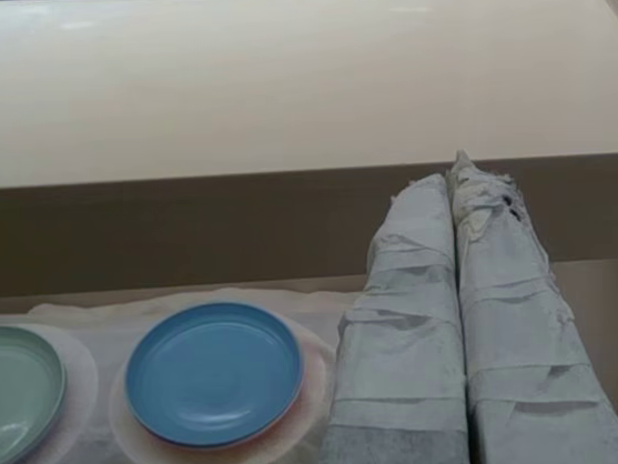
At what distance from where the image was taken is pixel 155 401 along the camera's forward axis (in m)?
0.795

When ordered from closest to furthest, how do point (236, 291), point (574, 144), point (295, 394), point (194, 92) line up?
point (574, 144)
point (194, 92)
point (295, 394)
point (236, 291)

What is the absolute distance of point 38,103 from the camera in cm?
50.1

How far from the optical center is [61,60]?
1.792ft

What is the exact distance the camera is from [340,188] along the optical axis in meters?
0.430

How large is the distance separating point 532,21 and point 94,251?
0.367 m

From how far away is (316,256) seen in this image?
1.546 ft

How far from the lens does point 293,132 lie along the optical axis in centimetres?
45.4

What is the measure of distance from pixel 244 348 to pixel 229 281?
36.5cm

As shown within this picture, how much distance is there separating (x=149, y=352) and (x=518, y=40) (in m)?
0.541

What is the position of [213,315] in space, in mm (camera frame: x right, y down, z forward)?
(-112, 101, 869)

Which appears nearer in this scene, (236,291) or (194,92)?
(194,92)

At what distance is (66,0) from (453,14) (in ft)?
1.076

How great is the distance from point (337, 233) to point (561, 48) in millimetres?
227

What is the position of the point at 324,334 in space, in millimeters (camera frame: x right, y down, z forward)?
(20, 123, 852)

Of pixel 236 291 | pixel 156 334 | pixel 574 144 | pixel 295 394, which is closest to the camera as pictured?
pixel 574 144

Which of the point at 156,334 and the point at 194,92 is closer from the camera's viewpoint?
the point at 194,92

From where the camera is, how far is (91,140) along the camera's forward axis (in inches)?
18.26

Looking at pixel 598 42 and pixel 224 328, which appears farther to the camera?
pixel 224 328

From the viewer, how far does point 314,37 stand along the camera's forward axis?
0.549 meters

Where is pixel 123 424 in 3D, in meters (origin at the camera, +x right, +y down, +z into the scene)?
(-0.196, 0.206, 0.786)

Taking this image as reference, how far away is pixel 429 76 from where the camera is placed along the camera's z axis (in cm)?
49.5

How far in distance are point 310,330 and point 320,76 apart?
429 mm
